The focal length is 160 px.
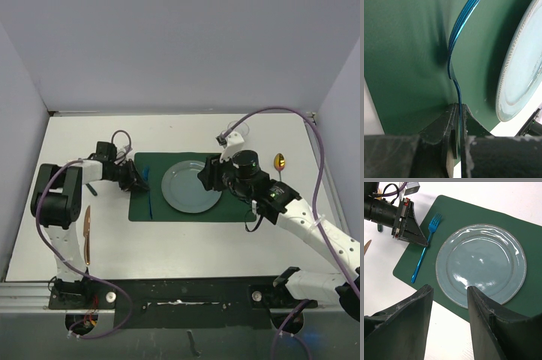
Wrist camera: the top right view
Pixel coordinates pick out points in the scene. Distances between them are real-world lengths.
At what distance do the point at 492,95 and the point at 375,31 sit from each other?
0.166 m

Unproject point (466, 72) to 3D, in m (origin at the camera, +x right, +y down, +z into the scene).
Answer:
(0.013, -0.015, 0.145)

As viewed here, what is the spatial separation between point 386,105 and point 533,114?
25.05 inches

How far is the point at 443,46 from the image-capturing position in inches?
4.37

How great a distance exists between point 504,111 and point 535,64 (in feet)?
0.385

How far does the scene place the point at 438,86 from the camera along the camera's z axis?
126 millimetres

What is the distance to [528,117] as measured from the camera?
530 mm

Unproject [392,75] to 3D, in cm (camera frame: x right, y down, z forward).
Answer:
(-3.5, -0.8, 9.4)

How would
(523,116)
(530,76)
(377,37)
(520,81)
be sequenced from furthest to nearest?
(523,116) → (530,76) → (520,81) → (377,37)

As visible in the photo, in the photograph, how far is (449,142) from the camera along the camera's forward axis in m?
0.065

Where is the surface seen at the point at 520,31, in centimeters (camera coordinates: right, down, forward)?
(6.4, -5.4, 14.0)

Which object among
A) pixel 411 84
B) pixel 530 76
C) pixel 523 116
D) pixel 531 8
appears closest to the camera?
pixel 411 84

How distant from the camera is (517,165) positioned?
0.094 ft

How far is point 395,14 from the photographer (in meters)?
0.080

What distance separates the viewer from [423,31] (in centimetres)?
9.5

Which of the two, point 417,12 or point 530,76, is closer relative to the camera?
point 417,12

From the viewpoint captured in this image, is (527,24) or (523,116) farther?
(523,116)

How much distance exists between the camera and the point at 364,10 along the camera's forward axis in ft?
0.232

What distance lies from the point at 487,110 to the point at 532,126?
0.463 meters

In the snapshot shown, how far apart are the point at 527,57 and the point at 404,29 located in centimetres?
19.9

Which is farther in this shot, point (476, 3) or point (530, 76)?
point (530, 76)

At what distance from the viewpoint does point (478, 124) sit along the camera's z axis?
9.0 centimetres

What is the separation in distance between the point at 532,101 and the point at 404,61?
46.6 centimetres
